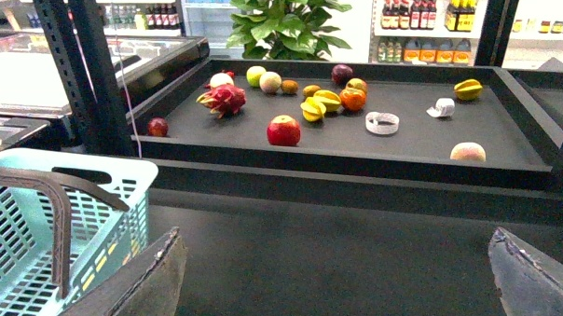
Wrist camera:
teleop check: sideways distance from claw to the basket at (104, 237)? 25.0 cm to the left
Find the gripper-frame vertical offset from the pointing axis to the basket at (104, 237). 25.0 cm down
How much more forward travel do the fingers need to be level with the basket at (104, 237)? ~26.8 cm
